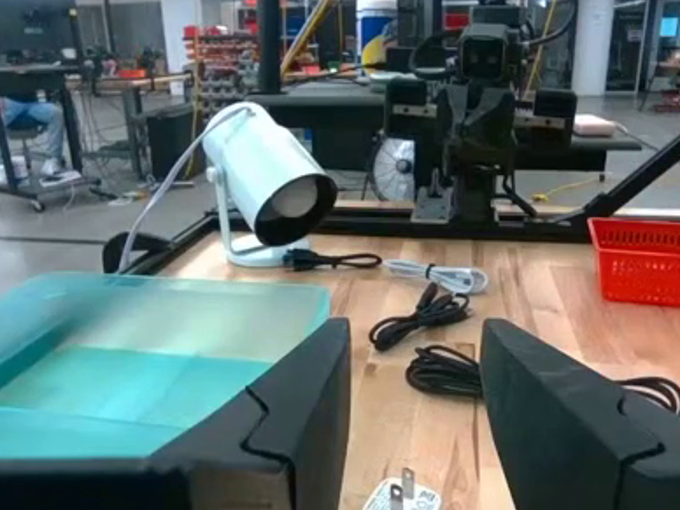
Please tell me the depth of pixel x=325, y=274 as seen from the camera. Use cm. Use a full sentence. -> The camera sees pixel x=325, y=274 at a depth of 73.6 centimetres.
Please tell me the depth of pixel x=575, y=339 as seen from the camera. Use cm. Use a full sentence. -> The camera sees pixel x=575, y=339 at a depth of 55.3 centimetres.
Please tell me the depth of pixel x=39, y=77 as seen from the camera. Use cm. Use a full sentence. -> The camera sees pixel x=39, y=77 at a depth of 357.3 centimetres.
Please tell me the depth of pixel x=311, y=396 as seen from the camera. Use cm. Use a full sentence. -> The camera sees pixel x=311, y=396 at a depth of 7.2 centimetres.
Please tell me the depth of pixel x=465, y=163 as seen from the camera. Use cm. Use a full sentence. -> The camera sees pixel x=465, y=163 at a depth of 59.0 centimetres.
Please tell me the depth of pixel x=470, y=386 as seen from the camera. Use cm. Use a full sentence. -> The camera sees pixel x=470, y=386 at a depth of 47.7 centimetres.
